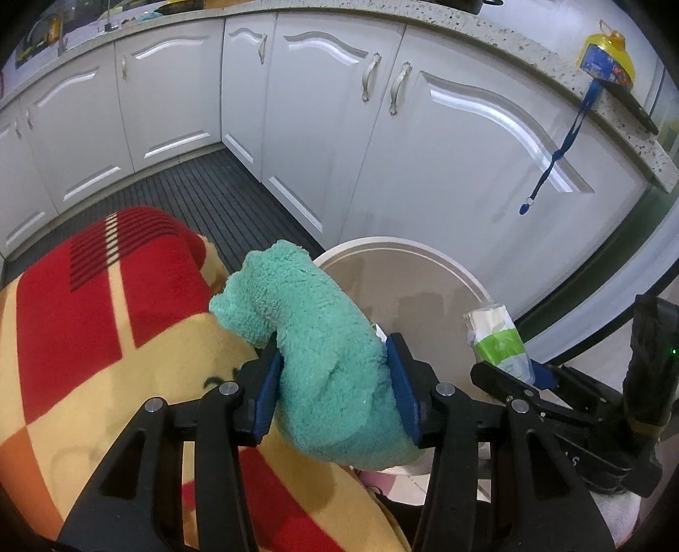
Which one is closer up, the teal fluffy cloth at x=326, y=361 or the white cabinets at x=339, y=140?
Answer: The teal fluffy cloth.
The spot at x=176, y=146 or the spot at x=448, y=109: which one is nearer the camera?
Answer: The spot at x=448, y=109.
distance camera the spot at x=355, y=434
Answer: 8 cm.
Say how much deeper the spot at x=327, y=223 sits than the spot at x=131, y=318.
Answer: 60 cm.
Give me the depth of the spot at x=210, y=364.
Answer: 13 cm.
